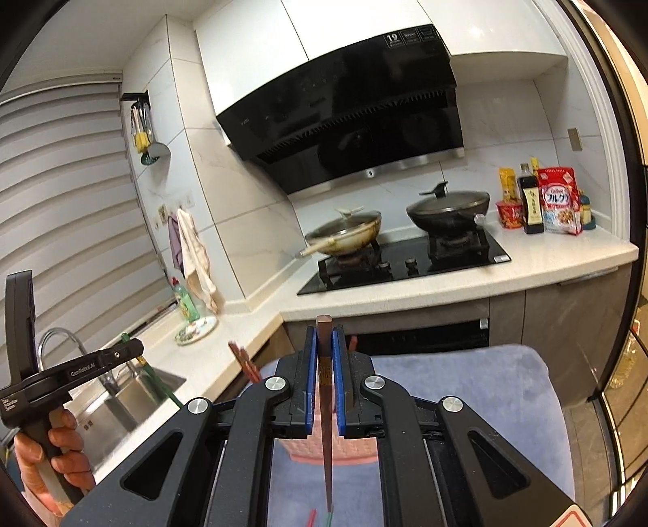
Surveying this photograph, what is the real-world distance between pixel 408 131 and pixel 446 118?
0.174m

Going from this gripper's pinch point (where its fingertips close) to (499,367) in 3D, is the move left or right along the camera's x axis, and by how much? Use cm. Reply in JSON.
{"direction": "right", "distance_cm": 34.6}

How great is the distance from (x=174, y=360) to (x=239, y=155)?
0.887 metres

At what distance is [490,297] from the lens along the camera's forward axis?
598 mm

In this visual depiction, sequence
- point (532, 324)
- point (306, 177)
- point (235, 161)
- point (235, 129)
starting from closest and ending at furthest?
point (532, 324) → point (235, 129) → point (235, 161) → point (306, 177)

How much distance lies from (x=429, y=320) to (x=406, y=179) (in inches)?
27.92

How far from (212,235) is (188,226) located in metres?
0.122

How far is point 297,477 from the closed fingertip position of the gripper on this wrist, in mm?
367

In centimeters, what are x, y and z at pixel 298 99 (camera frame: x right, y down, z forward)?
(-9.7, -62.4, 75.0)

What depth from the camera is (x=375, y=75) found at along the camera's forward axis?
63.4 centimetres

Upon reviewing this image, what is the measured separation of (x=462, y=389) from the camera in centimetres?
38.7

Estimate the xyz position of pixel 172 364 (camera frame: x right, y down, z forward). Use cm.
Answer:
(-52.2, 31.5, 70.2)

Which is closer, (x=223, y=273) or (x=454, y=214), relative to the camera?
(x=454, y=214)

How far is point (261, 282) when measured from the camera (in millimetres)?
1022

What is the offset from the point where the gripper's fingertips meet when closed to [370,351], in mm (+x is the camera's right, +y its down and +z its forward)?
(152, 233, 692)

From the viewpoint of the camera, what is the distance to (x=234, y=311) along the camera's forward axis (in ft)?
3.158

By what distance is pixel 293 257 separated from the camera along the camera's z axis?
1.280 m

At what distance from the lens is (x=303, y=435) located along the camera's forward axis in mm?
63

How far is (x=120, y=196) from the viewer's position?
86.0 centimetres

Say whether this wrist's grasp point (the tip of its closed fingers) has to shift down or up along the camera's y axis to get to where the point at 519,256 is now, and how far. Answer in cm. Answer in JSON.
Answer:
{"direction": "up", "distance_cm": 8.7}

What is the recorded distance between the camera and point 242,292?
36.16 inches

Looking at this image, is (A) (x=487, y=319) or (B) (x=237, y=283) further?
(B) (x=237, y=283)

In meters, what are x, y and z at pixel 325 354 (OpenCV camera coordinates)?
(0.000, 0.037, 0.110)

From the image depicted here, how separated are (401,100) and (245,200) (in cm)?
74.4

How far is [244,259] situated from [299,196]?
0.496 m

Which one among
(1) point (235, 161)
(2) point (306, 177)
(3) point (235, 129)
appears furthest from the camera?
(2) point (306, 177)

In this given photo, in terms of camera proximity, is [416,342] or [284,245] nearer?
[416,342]
